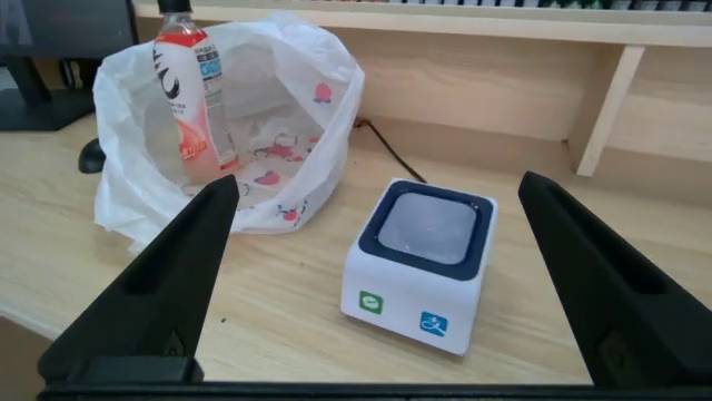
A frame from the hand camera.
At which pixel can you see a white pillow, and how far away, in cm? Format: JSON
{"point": null, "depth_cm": null}

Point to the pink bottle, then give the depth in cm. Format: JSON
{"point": [199, 106], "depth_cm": 41}

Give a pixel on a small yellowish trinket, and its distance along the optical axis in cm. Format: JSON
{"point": null, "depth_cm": null}

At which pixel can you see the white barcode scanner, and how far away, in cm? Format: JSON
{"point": [423, 267], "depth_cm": 26}

